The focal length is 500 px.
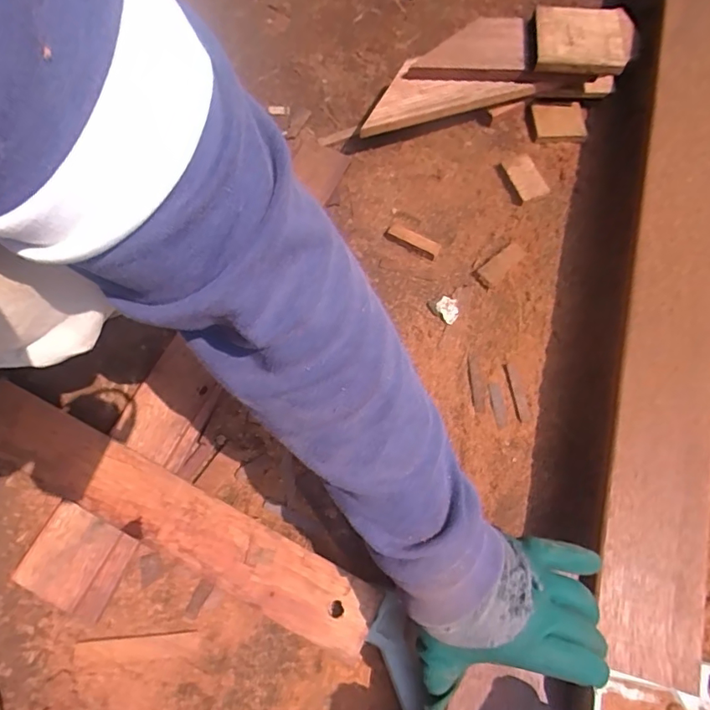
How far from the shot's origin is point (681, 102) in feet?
1.92

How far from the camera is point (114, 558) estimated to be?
465mm

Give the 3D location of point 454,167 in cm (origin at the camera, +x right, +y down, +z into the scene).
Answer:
(12.9, -24.4, 64.9)

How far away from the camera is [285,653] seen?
0.46 metres

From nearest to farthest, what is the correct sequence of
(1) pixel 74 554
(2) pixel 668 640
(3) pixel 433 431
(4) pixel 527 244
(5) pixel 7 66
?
(5) pixel 7 66 < (3) pixel 433 431 < (2) pixel 668 640 < (1) pixel 74 554 < (4) pixel 527 244

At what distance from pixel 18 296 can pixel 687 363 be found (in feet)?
1.75

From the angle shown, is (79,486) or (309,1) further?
(309,1)

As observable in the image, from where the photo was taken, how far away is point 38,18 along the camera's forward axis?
0.445 ft

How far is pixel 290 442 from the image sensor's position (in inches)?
11.30

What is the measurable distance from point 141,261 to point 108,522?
36.8cm

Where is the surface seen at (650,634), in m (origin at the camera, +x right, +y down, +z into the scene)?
(0.237, 0.223, 0.398)

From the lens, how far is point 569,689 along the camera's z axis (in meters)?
0.37

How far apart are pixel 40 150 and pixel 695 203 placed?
602mm

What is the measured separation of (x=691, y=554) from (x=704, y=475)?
0.07 metres

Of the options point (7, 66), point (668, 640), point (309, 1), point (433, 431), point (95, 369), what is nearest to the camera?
point (7, 66)

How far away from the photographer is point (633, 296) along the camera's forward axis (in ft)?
1.63

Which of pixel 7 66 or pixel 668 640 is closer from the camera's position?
pixel 7 66

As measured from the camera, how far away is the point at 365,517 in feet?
1.02

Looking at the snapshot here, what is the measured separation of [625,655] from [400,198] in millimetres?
517

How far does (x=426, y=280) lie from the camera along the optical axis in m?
0.59

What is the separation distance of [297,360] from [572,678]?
0.977 ft

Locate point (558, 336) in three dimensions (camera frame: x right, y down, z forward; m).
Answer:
(0.233, -0.022, 0.570)

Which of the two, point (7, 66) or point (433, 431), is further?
point (433, 431)
